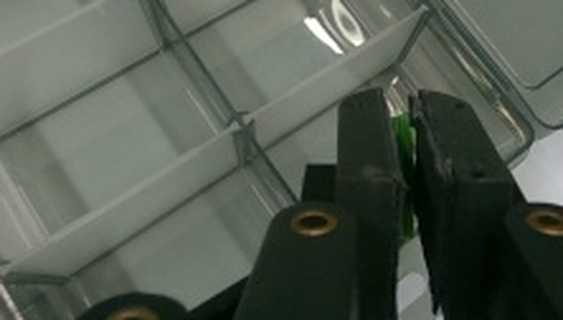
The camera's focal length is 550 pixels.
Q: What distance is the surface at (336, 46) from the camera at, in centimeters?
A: 19.2 centimeters.
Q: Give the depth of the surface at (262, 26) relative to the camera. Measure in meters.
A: 0.193 meters.
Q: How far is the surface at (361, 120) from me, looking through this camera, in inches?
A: 3.7 inches.
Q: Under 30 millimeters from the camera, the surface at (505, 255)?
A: No.
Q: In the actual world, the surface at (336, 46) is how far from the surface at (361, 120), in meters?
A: 0.105 meters.
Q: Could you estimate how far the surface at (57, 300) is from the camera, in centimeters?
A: 16.5 centimeters.
